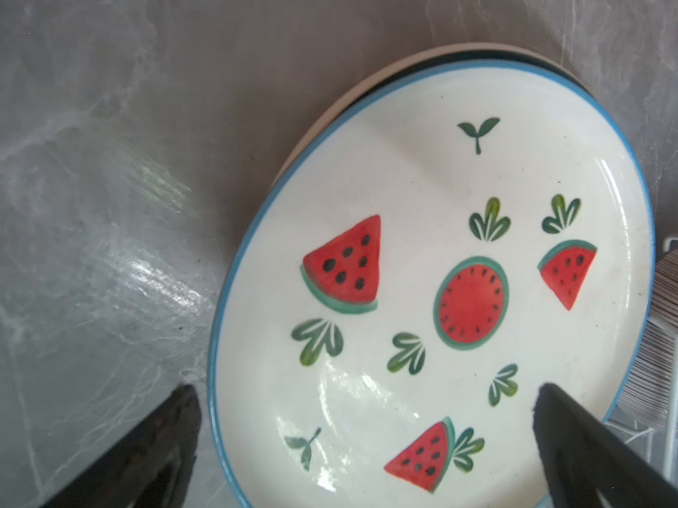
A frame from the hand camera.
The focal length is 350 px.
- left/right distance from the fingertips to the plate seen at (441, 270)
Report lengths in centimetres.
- 3.2 centimetres right, approximately.
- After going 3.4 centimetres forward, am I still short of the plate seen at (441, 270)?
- yes
